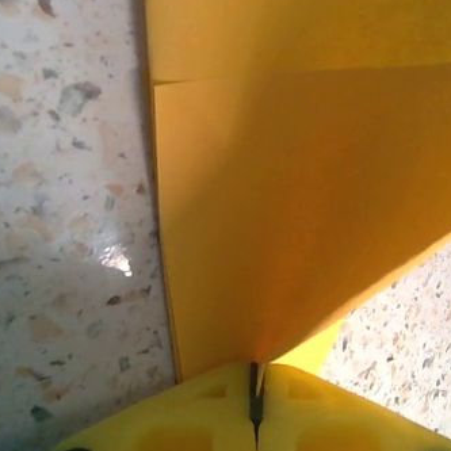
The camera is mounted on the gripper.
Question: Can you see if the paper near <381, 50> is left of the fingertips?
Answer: no

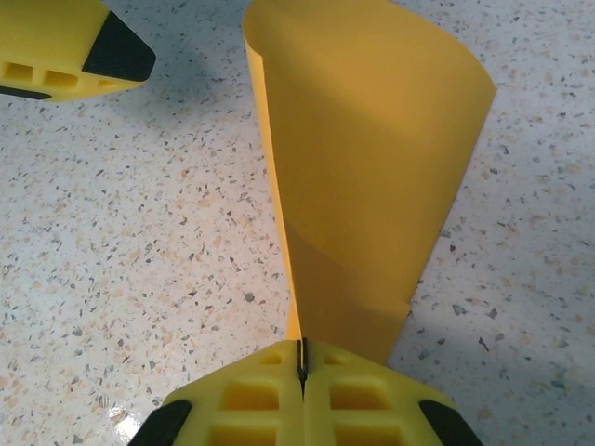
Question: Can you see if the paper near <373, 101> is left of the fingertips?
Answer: no

